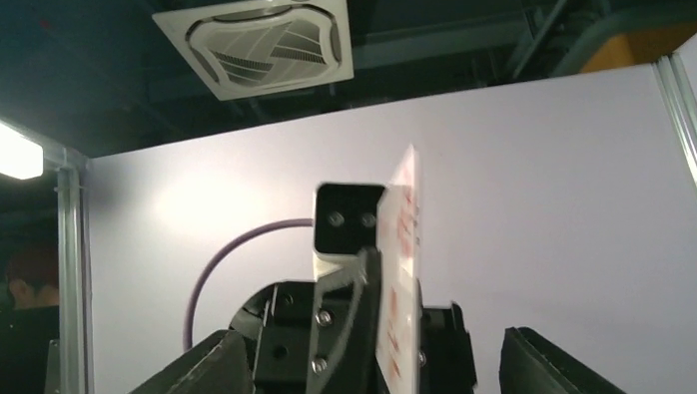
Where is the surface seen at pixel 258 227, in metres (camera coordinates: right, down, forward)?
(-0.143, 0.049, 0.689)

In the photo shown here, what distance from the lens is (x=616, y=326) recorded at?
622 millimetres

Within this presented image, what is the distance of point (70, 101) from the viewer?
214.3 cm

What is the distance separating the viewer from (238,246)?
684mm

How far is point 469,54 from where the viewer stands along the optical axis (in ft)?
7.43

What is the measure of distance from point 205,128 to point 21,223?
0.99 meters

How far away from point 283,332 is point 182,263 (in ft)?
1.73

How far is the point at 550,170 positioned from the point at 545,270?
163 mm

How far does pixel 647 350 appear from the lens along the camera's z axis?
613 mm

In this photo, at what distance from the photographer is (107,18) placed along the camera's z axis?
173.2cm

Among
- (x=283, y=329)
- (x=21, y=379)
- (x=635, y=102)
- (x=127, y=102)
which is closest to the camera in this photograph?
(x=283, y=329)

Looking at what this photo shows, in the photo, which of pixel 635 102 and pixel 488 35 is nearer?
pixel 635 102

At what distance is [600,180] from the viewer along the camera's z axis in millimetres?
670

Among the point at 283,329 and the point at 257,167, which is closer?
the point at 283,329

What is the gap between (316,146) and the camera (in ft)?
2.33

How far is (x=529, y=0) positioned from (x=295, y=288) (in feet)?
7.11

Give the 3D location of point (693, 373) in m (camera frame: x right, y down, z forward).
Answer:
(0.512, 0.262, 0.603)

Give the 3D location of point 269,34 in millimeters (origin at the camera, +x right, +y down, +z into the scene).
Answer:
(-343, -706, 1882)

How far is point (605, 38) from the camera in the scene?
1528mm

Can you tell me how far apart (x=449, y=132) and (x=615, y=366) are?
436mm

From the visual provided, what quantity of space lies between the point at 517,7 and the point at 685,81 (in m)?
1.51

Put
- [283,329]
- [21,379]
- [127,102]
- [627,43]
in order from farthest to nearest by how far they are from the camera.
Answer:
[127,102] > [627,43] > [21,379] > [283,329]

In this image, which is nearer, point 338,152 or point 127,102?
point 338,152
